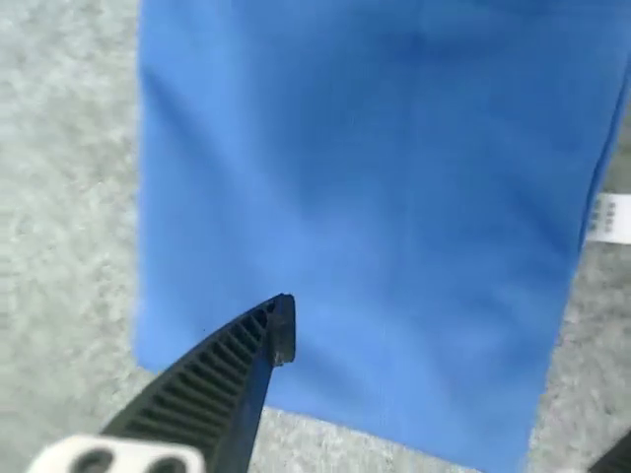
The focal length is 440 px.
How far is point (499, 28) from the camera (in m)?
0.139
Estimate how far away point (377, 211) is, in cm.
16.0
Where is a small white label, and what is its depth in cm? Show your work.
Pixel: (611, 218)
Edges: (608, 242), (610, 193)
Span in the image = sqrt((610 - 608)^2 + (242 - 193)^2) = 49 px
True span ≈ 1.6 cm
Distance = focal length * true span / span in the image = 440 * 1.6 / 49 = 14.4 cm
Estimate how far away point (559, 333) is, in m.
0.156
